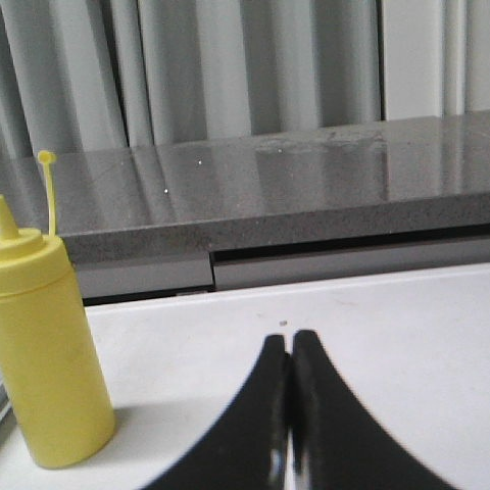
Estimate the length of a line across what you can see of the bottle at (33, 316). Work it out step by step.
Real span ~ 19.1 cm
Opposite edges: (7, 205), (68, 465)
Span in pixels = sqrt((68 - 7)**2 + (465 - 205)**2) = 267 px
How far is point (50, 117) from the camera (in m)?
1.169
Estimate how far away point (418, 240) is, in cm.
62.1
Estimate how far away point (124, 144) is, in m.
1.184
